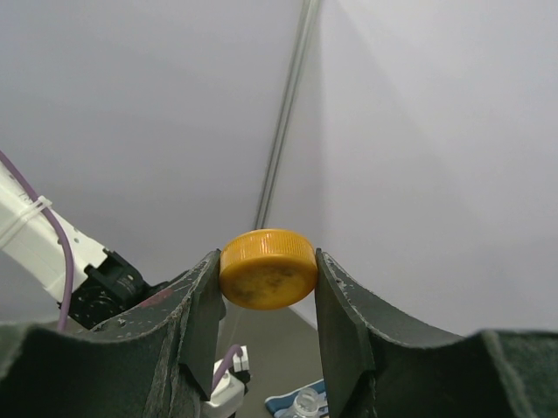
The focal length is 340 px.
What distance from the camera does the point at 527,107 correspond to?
60.6 cm

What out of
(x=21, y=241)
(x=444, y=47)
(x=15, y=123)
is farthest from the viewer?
(x=444, y=47)

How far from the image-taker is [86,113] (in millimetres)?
701

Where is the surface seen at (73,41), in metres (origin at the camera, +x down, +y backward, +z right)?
(-0.318, -0.646, -0.390)

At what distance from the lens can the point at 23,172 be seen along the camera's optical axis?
667mm

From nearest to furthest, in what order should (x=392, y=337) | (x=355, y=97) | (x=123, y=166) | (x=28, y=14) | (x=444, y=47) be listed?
(x=392, y=337) < (x=28, y=14) < (x=444, y=47) < (x=123, y=166) < (x=355, y=97)

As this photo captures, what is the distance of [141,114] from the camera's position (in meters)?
0.773

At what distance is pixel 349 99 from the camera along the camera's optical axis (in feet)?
2.886

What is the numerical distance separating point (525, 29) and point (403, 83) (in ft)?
0.758

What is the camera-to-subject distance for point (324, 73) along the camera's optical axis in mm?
935

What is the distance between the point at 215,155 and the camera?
938mm

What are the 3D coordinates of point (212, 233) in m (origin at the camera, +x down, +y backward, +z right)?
(0.072, -1.026, -0.200)

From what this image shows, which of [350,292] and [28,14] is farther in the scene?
[28,14]

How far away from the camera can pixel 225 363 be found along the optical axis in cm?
34.1

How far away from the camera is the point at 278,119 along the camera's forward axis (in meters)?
1.033

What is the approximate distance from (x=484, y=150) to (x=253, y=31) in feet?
2.028

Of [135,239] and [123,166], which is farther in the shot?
[135,239]

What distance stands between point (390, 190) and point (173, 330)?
2.585 feet

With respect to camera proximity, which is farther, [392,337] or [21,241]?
[21,241]

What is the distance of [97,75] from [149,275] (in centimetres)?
51.6

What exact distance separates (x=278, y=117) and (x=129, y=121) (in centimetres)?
43.4

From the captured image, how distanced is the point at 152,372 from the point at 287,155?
3.296 ft

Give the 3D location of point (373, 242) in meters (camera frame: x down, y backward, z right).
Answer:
(0.083, -0.841, 0.231)
